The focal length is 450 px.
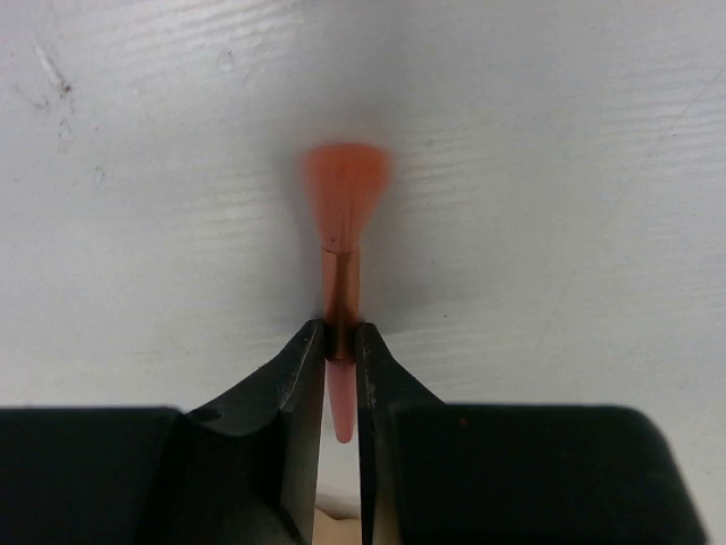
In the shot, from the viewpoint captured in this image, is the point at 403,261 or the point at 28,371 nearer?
the point at 403,261

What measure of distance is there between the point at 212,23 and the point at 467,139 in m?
0.066

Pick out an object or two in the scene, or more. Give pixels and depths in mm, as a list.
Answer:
- brush [343, 217]: 119 mm

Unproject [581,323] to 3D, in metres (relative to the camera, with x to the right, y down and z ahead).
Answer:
(0.076, 0.015, 0.149)

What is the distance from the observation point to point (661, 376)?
0.166 m

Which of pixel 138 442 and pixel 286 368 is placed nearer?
pixel 138 442

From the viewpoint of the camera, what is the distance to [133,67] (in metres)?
0.101

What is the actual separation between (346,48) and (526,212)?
0.216ft

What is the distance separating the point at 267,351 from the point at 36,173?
8.3cm

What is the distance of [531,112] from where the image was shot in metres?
0.110

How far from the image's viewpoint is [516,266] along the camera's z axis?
136 mm

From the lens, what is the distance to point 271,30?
9.8 cm

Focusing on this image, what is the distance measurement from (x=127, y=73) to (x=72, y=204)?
4.1 centimetres

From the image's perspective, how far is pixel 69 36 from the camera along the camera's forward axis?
0.321 feet

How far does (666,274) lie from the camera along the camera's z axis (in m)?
0.139

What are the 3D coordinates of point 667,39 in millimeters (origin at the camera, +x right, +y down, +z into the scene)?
(72, -56, 102)

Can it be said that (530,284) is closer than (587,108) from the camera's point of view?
No

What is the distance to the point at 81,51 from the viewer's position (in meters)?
0.099
